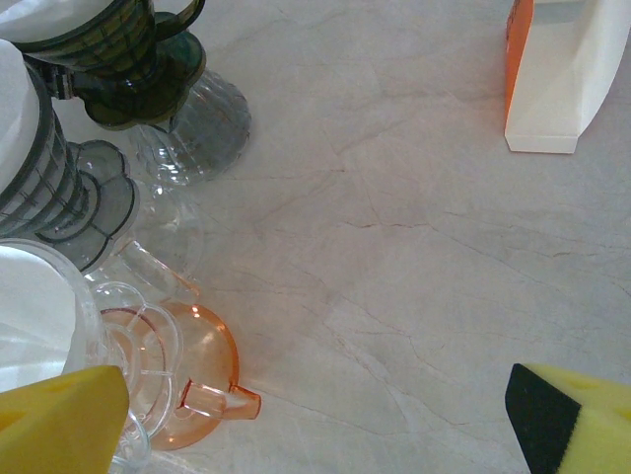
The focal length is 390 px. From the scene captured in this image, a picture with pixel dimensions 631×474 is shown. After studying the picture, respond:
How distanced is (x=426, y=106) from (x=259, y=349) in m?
0.244

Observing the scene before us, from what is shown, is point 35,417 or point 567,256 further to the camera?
point 567,256

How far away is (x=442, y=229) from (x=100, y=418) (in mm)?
263

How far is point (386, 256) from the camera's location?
299mm

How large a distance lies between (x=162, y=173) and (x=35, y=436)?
327 millimetres

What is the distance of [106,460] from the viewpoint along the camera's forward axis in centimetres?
8.6

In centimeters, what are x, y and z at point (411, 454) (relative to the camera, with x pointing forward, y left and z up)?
(25.4, -6.7, -14.3)

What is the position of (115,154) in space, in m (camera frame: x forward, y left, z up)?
(0.259, 0.131, 0.056)

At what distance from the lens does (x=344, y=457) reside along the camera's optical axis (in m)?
0.261

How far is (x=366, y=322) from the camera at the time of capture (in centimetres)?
28.6

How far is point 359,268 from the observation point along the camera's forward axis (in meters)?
0.300

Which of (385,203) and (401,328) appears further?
(385,203)

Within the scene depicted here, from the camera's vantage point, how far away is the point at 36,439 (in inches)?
2.58

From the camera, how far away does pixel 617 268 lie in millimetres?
265

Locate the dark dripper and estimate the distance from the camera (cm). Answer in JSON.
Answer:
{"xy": [128, 44], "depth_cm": 22.1}

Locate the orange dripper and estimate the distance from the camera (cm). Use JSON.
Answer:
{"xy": [168, 379], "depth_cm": 21.3}

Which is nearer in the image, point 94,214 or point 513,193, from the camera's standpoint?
point 94,214

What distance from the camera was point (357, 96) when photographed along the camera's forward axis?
1.144ft

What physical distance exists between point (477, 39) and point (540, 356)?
27.1cm
